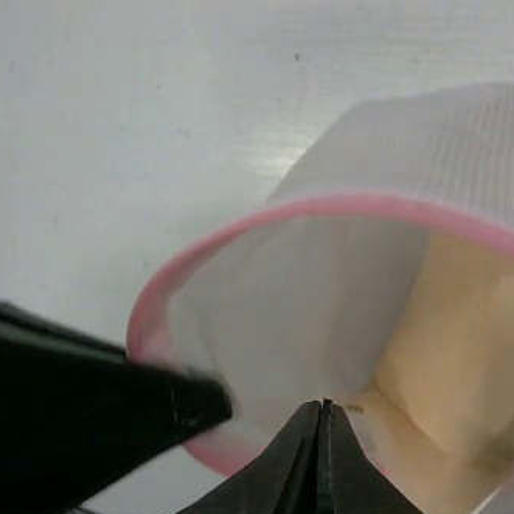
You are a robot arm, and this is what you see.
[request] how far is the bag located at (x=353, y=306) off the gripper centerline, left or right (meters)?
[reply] Right: 0.009 meters
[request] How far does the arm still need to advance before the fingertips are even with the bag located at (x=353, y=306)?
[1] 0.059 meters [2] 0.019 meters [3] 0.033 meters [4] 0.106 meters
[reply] 4
